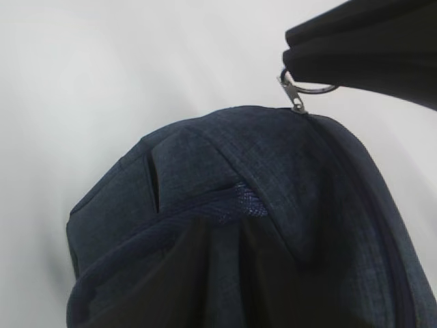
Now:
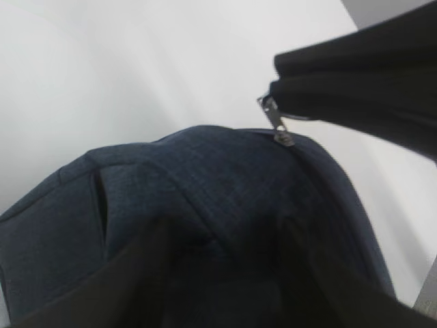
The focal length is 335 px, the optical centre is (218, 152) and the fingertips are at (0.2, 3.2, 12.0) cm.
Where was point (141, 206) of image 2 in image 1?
[184, 162]
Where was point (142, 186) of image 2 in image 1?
[184, 146]
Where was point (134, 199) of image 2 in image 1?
[179, 156]
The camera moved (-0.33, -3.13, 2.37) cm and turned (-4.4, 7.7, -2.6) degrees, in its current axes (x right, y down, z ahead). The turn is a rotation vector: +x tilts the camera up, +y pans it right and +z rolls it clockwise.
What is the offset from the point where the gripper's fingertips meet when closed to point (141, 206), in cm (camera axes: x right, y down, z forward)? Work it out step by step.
Match in image 1: (184, 162)
Lens distortion: small
Corrected for the turn = (184, 162) rotated by (4.4, -7.7, 2.6) degrees = (138, 134)
Disparity in y = 134 − 206 = -72 px
Pixels from centre = 134 − 152 = -18 px
Depth = (focal length × move down − pixels from centre × move ahead) / disparity = (335 × (-3.13) − (-18) × 2.37) / (-72) = (-1048.55 − (-42.66)) / (-72) = -1005.89 / (-72) = 14.0 cm
Right of the camera = (x − centre x) × depth / focal length = (141 − 218) × 14.0 / 335 = -3.2 cm
Down from the camera = (y − centre y) × depth / focal length = (206 − 152) × 14.0 / 335 = 2.3 cm
From the fingertips = (right, down, depth) − fingertips = (-3.2, 2.3, 14.0) − (0.2, 3.2, 12.0) = (-3.4, -0.9, 2.0) cm
Between the fingers? no
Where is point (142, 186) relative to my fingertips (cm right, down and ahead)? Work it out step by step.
Match in image 1: (184, 146)
Lens distortion: small
Corrected for the turn = (184, 146) rotated by (4.4, -7.7, 2.6) degrees = (138, 117)
Disparity in y = 117 − 186 = -69 px
Pixels from centre = 117 − 152 = -35 px
Depth = (focal length × move down − pixels from centre × move ahead) / disparity = (335 × (-3.13) − (-35) × 2.37) / (-69) = (-1048.55 − (-82.95)) / (-69) = -965.6 / (-69) = 14.0 cm
Right of the camera = (x − centre x) × depth / focal length = (142 − 218) × 14.0 / 335 = -3.2 cm
Down from the camera = (y − centre y) × depth / focal length = (186 − 152) × 14.0 / 335 = 1.4 cm
From the fingertips = (right, down, depth) − fingertips = (-3.2, 1.4, 14.0) − (0.2, 3.2, 12.0) = (-3.4, -1.8, 2.0) cm
Between the fingers? no
